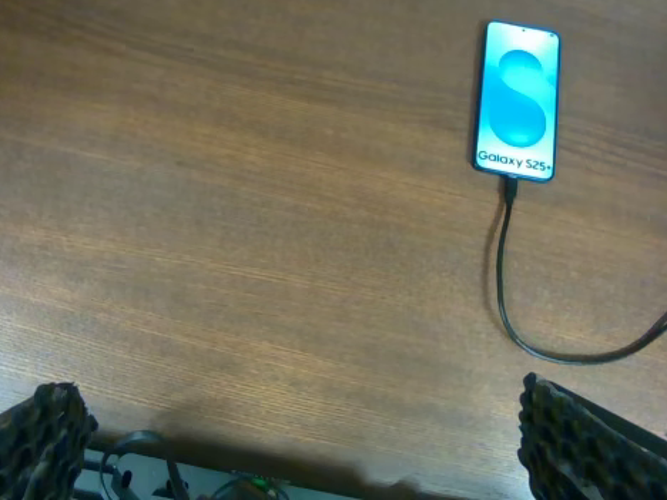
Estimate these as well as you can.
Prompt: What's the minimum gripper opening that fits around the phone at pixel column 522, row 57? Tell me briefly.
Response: The phone at pixel column 522, row 57 is roughly 0.075 metres across.

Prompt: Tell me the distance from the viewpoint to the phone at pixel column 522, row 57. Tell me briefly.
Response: The phone at pixel column 522, row 57 is at a depth of 0.440 metres.

